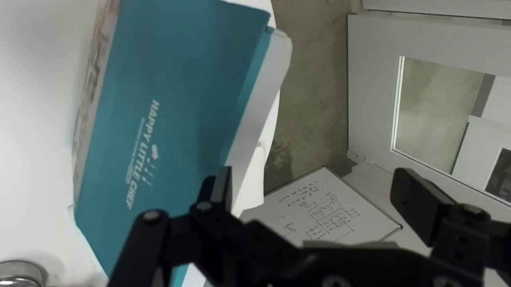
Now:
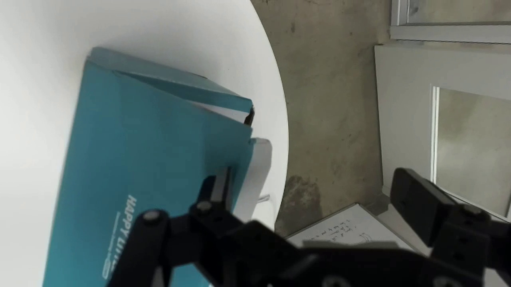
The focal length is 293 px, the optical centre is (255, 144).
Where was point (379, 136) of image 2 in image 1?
[347, 103]
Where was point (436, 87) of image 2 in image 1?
[401, 57]
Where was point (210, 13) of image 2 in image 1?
out of view
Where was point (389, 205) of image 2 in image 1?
[353, 168]
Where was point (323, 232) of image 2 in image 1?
[293, 192]
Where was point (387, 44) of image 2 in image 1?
[360, 13]
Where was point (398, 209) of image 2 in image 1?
on the gripper
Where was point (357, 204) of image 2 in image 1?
[324, 167]
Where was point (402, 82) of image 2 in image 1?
[372, 51]
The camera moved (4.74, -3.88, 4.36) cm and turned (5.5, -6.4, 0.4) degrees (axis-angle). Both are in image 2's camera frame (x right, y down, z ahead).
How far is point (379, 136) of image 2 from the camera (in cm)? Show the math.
Match in image 1: (347, 103)
Lens distortion: small
With the camera's turn undone = (347, 103) rotated by (-5.5, 6.4, -0.4) degrees = (383, 130)
Parallax in y = 130 − 136 = -6 px, too small to triangulate
Depth ≈ 169.5 cm
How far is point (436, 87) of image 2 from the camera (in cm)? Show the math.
Match in image 1: (401, 57)
Lens distortion: small
With the camera's turn undone = (401, 57) rotated by (-5.5, 6.4, -0.4) degrees = (440, 81)
Parallax in y = 81 − 87 = -6 px, too small to triangulate
Depth ≈ 128.3 cm
